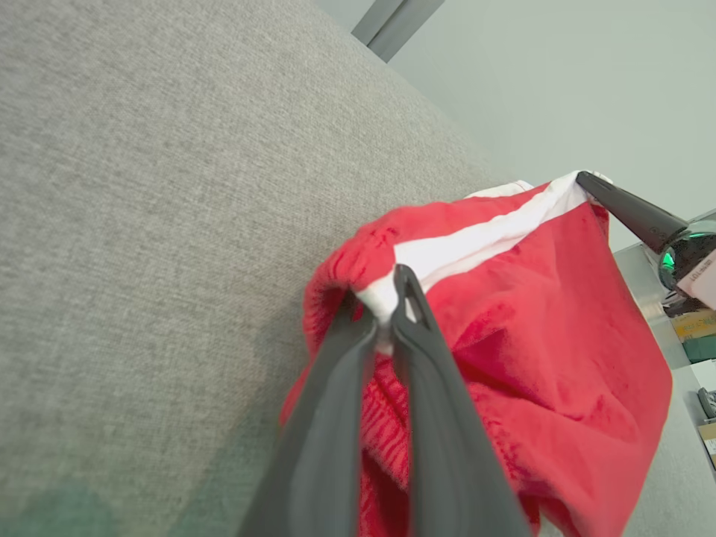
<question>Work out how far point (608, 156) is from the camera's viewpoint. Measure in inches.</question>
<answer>29.5</answer>
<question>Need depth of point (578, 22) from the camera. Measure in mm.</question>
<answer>523</answer>
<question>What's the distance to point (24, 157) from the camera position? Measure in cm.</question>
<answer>9.0</answer>
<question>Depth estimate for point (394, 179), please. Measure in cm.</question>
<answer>19.8</answer>
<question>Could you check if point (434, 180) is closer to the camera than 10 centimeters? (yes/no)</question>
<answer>no</answer>
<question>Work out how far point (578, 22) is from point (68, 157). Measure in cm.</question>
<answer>69.1</answer>
